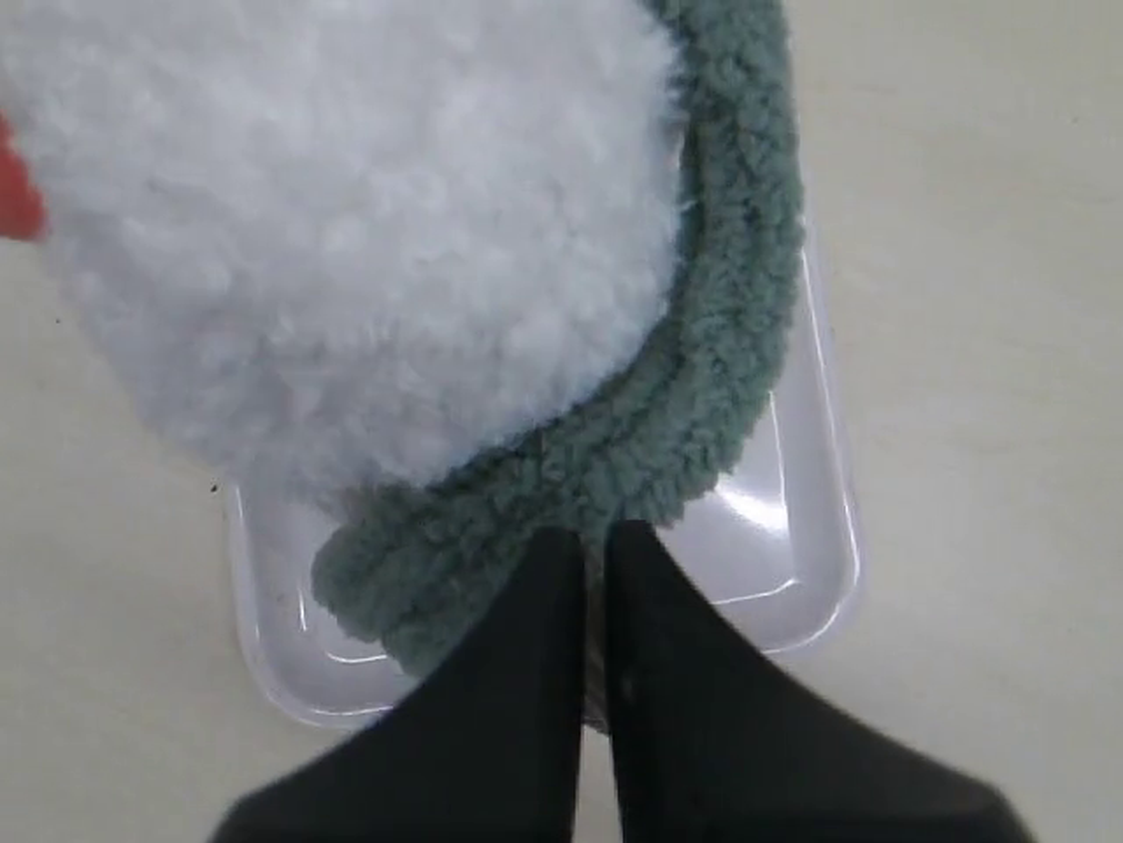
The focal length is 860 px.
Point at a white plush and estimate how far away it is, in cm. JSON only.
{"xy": [360, 236], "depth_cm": 10.1}
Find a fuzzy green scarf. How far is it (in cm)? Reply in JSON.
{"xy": [411, 571], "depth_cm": 13.9}
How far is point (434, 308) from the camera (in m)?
0.107
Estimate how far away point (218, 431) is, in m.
0.117
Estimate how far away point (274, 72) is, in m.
0.097
